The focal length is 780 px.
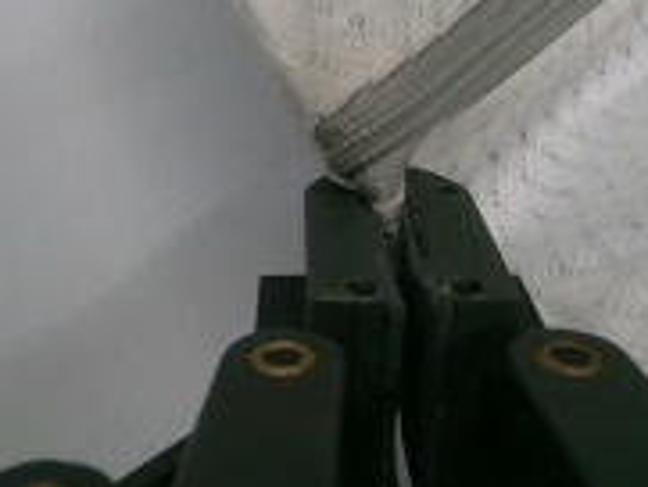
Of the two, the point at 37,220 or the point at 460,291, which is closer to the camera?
the point at 460,291

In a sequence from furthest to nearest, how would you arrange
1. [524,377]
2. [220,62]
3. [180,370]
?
[220,62] > [180,370] > [524,377]

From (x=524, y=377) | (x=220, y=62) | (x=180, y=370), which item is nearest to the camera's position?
(x=524, y=377)

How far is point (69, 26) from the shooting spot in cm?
13.0

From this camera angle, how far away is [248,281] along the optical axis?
114mm

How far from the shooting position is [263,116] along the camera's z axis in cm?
12.7

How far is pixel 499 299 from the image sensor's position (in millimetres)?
75

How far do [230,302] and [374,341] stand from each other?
39 millimetres

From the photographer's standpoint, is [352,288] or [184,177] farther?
[184,177]

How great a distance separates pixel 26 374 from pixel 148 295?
0.019 m

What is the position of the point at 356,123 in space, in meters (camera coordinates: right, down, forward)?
(0.004, -0.015, 0.098)

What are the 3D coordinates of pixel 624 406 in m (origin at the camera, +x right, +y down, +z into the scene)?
(0.024, 0.013, 0.064)

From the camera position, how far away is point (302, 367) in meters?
0.071

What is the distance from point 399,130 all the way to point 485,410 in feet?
0.128

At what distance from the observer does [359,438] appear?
0.079 meters

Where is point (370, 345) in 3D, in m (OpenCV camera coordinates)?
(0.005, 0.010, 0.078)

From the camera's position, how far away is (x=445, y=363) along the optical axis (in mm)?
76

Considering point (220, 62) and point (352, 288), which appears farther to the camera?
point (220, 62)

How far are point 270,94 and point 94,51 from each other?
0.031 m

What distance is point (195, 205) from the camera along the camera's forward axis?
119mm

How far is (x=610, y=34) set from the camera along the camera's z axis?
0.393 feet

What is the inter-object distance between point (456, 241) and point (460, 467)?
0.023m

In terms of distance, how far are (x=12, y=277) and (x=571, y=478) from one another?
83 mm
